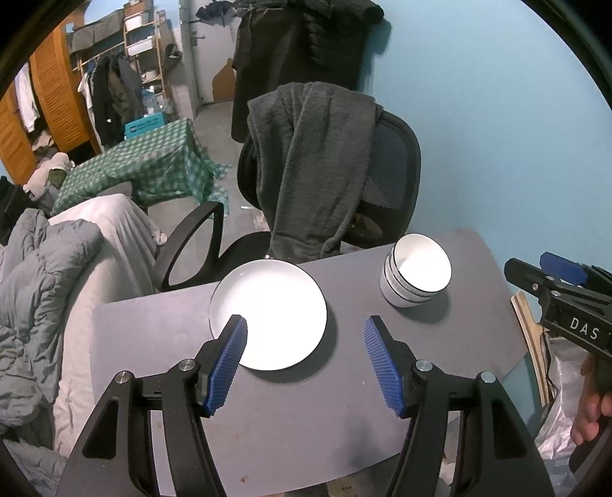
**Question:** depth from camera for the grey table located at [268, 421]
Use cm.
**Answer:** approx. 28.1 cm

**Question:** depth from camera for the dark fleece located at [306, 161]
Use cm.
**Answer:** approx. 49.2 cm

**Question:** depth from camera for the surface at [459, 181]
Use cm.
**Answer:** approx. 53.5 cm

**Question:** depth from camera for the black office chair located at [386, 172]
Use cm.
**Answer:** approx. 47.0 cm

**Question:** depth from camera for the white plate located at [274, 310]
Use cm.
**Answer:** approx. 35.9 cm

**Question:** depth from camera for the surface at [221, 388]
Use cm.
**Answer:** approx. 7.2 cm

